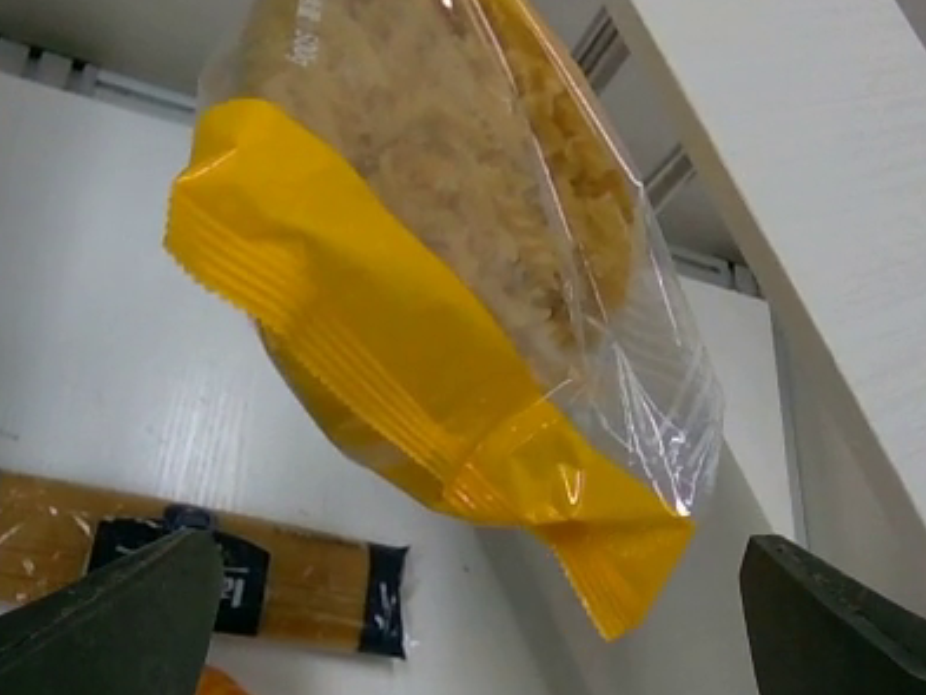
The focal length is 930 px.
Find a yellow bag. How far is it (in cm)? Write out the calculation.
Location: (406, 187)
Opposite edges: (252, 12), (692, 526)
Apparent span = sqrt((692 - 252)**2 + (526 - 12)**2) = 677 px
Actual span ~ 16.2 cm
Depth = focal length * actual span / apparent span = 930 * 16.2 / 677 = 22.3 cm
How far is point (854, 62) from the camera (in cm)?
47.4
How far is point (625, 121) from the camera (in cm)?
78.5
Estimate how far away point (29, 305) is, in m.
0.600
